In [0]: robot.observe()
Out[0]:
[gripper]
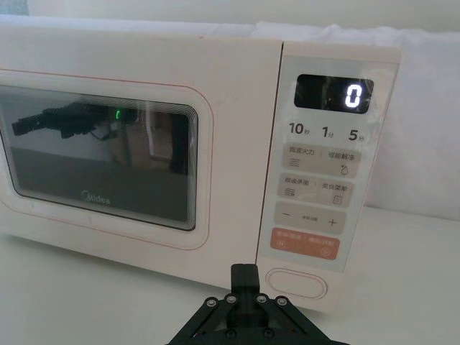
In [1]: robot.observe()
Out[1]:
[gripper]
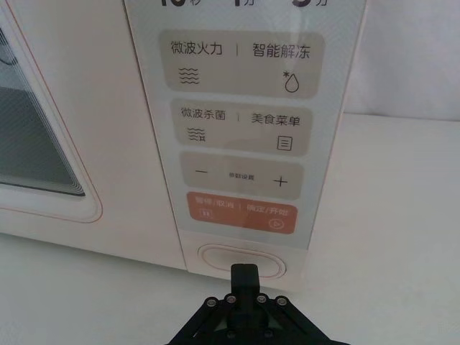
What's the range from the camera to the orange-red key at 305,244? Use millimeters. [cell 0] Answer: 250 mm
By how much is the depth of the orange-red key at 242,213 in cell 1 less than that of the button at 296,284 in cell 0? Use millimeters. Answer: 116 mm
